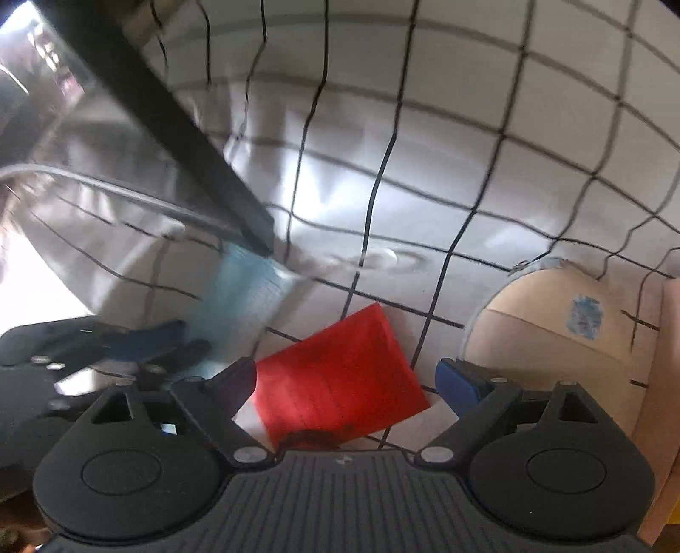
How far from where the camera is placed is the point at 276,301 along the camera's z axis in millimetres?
191

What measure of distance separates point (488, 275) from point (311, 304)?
10.1cm

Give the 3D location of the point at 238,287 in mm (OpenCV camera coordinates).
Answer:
(-66, 2, 190)

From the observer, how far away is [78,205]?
0.759 feet

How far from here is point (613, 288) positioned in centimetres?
13.3

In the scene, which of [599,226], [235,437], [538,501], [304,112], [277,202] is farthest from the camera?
[277,202]

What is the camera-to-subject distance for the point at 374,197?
0.153m

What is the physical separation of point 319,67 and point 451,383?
0.156m

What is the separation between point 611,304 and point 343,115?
0.162 m

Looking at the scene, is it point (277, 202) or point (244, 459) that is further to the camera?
point (277, 202)

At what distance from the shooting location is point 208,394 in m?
0.084

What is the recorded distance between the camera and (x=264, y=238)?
9.3 cm

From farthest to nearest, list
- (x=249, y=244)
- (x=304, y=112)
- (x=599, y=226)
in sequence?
(x=304, y=112) → (x=599, y=226) → (x=249, y=244)

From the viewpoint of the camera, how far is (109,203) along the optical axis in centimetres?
21.9

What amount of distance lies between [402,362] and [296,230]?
9.3 cm

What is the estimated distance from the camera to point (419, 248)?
0.162 metres

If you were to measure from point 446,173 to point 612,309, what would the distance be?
106 millimetres

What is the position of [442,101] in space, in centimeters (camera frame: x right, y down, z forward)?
(4.1, -7.6, 11.4)

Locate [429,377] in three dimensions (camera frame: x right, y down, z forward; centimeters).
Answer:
(4.5, 5.0, 16.4)

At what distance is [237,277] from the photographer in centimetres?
19.0

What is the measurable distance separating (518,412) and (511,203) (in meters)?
0.091

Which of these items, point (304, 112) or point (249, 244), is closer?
point (249, 244)
